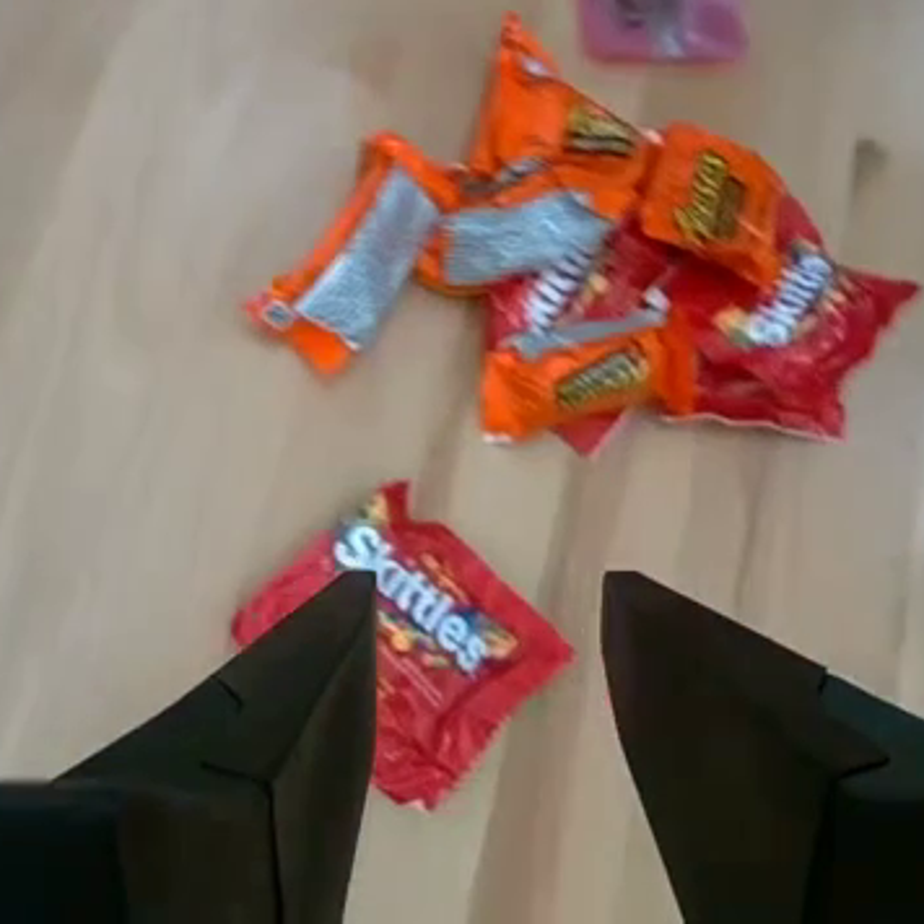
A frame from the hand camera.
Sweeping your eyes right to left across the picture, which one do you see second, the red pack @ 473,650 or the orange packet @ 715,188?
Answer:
the red pack
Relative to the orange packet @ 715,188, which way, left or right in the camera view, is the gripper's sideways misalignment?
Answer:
left
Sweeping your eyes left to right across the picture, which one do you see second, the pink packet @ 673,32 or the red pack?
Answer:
the pink packet
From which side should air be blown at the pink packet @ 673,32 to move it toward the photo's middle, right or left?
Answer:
right
